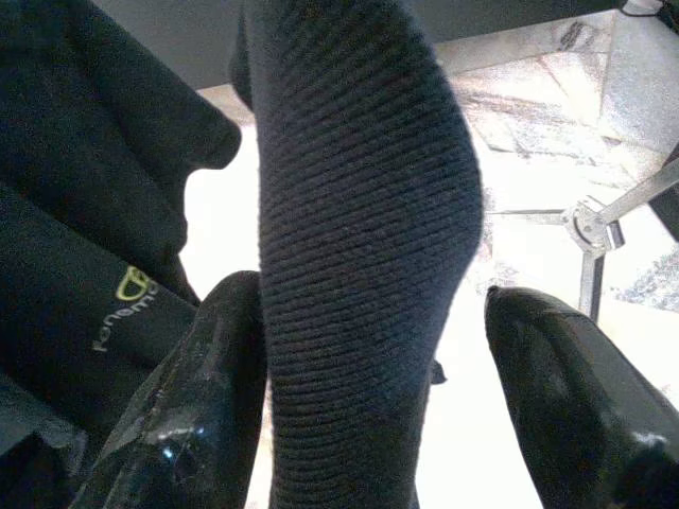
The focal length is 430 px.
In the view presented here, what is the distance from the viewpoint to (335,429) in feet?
0.230

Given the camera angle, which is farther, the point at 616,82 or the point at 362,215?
the point at 616,82

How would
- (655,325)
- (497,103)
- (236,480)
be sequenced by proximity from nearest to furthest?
(236,480)
(655,325)
(497,103)

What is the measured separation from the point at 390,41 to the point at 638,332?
96.6 cm

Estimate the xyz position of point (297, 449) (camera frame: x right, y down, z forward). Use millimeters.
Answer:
(-7, 32, 71)

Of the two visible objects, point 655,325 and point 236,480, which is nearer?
point 236,480

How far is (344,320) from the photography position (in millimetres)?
68

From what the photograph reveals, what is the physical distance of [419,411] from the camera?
8.2cm

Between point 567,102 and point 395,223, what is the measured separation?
1.185 metres

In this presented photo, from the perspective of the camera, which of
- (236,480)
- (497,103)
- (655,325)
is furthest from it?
(497,103)

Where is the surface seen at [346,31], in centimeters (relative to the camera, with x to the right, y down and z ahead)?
(0.1, -3.1, 6.1)

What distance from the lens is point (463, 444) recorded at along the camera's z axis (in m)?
0.732

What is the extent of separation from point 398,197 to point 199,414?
42 millimetres

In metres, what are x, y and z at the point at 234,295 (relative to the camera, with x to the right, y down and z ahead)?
(-0.020, 0.008, 0.079)

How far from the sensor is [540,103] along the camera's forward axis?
1051 mm

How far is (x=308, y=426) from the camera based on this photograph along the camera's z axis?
70 millimetres

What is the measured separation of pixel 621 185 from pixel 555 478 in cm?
107.9

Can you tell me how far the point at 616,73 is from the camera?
109.7cm

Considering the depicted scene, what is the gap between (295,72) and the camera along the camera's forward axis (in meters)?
0.065

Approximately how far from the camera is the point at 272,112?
0.230 ft

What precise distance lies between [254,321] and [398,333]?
0.025m

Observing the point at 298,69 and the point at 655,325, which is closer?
the point at 298,69

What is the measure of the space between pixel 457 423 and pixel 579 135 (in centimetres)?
72.5
